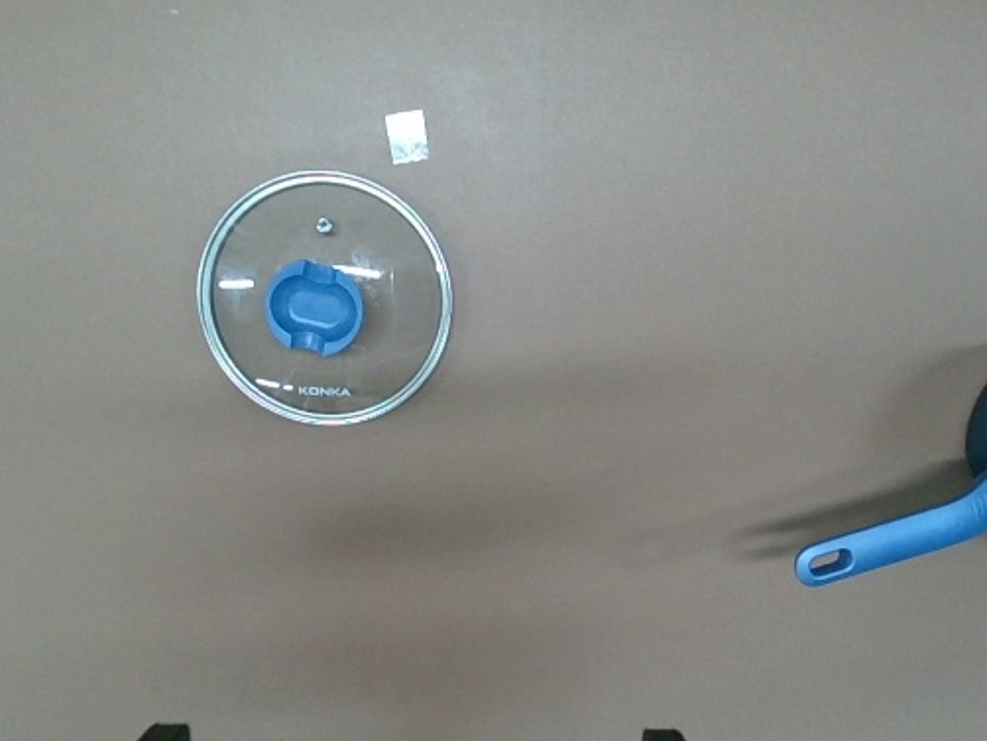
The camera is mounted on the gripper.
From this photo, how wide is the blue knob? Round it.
0.06m
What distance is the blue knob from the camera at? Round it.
0.49m
